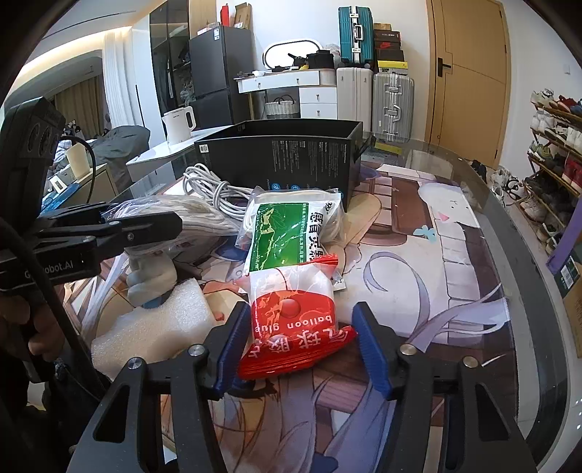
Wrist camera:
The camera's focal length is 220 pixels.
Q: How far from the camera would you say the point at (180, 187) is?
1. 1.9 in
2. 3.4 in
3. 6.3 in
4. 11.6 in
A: 4. 11.6 in
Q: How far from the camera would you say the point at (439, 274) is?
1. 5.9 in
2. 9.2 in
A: 1. 5.9 in
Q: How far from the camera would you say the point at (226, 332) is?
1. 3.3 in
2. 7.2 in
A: 1. 3.3 in
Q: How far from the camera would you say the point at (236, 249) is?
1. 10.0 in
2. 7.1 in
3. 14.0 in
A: 2. 7.1 in
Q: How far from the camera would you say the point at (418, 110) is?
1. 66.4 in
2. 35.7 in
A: 1. 66.4 in
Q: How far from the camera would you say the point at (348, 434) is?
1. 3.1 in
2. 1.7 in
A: 1. 3.1 in
